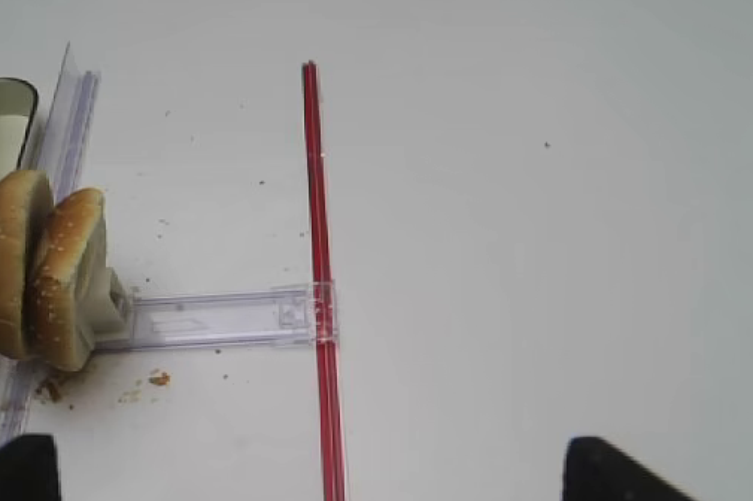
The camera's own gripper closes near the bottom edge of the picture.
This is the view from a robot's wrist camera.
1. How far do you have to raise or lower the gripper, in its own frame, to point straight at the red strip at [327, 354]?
4 in down.
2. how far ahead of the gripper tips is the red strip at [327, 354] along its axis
10 in.
